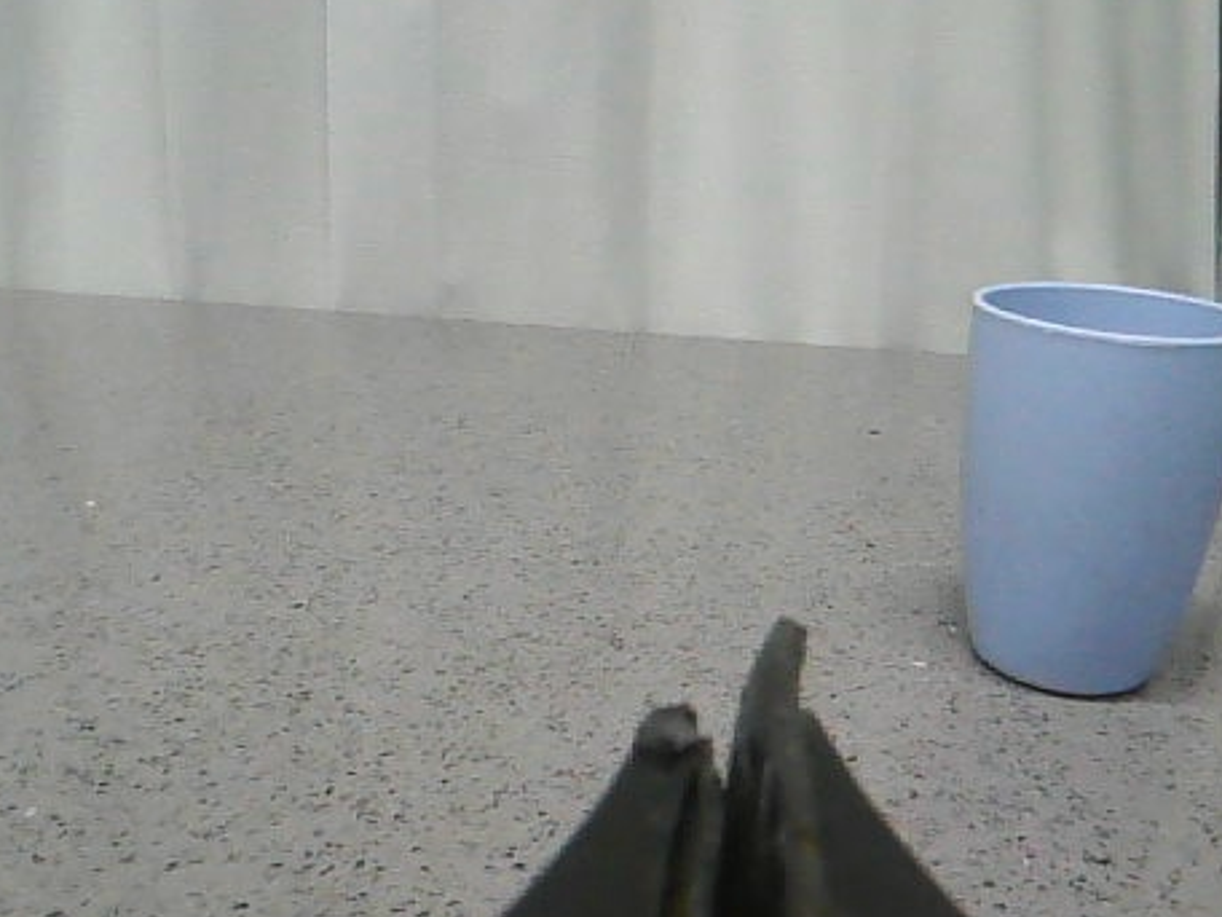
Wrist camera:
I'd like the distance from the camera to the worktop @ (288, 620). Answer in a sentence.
The camera depth at the worktop @ (288, 620) is 384 mm.

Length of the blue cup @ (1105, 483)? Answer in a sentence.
Along its longest axis, the blue cup @ (1105, 483) measures 124 mm.

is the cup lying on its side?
No, it's upright.

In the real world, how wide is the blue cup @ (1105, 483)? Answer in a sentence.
The physical width of the blue cup @ (1105, 483) comes out to 70 mm.

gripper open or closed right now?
It looks closed, or very nearly so, with the fingers almost together.

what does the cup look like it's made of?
It looks like plastic.

